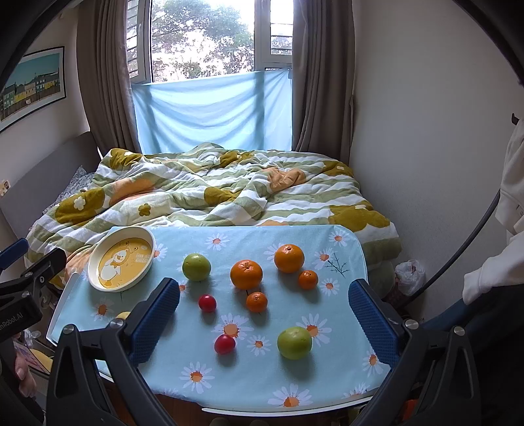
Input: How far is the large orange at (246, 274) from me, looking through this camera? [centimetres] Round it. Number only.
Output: 34
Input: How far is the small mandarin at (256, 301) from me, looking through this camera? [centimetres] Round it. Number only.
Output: 32
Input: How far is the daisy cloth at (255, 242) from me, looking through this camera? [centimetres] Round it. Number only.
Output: 46
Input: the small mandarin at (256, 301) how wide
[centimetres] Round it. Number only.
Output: 4
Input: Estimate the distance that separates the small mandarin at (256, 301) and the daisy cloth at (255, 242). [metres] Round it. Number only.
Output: 0.17
